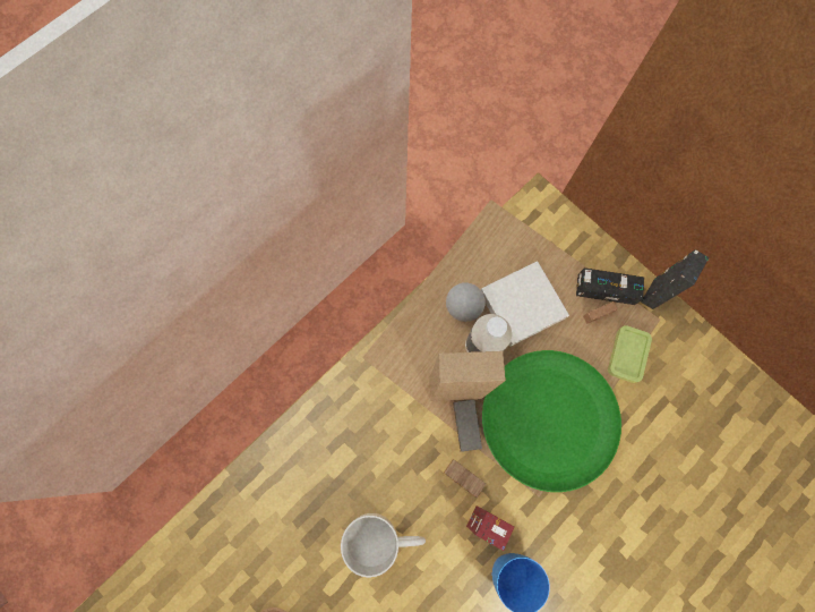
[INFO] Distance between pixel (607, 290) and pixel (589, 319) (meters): 0.06
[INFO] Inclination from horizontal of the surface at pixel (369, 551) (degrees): 0
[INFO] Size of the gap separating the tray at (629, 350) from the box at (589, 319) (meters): 0.03
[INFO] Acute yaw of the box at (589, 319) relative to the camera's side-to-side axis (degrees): 23
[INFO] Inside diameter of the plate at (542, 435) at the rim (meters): 0.23
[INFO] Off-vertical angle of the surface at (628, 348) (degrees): 90
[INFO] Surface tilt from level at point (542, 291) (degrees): 0
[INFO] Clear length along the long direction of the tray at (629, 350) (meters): 0.08
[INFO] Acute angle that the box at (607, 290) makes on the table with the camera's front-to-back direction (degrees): 84
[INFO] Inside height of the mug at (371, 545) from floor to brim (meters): 0.07
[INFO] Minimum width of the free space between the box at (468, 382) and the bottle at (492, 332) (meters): 0.02
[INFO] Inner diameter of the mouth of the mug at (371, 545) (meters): 0.08
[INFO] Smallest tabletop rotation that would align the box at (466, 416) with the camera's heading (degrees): 11
